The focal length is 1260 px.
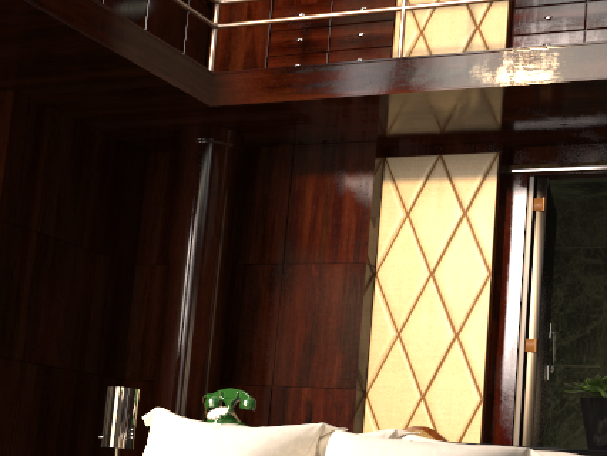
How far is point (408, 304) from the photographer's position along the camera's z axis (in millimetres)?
6015

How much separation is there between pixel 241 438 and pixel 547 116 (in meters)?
3.03

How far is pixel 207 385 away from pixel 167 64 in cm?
152

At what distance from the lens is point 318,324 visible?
612 cm

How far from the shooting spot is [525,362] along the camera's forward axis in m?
5.86

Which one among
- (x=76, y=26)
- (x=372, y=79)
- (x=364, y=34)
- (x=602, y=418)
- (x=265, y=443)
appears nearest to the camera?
(x=265, y=443)

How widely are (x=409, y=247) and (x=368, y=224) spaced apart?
9.0 inches

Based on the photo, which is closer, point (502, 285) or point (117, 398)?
point (117, 398)

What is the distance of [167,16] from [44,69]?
48.8 inches

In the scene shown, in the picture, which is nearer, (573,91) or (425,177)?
(573,91)

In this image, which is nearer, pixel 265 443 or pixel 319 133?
pixel 265 443

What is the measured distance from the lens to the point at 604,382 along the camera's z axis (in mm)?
3296

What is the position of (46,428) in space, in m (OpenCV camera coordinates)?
(-1.22, 0.95, 6.05)

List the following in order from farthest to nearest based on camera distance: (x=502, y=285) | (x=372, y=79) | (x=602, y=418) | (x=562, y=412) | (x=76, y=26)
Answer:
(x=562, y=412)
(x=502, y=285)
(x=372, y=79)
(x=76, y=26)
(x=602, y=418)

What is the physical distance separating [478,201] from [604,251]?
5.28 feet

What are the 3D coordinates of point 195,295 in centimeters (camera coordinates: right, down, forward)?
(-51, 32, 606)

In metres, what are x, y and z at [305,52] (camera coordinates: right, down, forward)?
(0.02, -0.92, 6.69)

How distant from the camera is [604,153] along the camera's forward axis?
5.86m

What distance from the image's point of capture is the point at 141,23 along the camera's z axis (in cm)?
649

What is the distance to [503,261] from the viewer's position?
5977 millimetres

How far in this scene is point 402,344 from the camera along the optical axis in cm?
600

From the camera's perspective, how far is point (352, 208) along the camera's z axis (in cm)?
617

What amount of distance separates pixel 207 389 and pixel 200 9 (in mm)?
2170
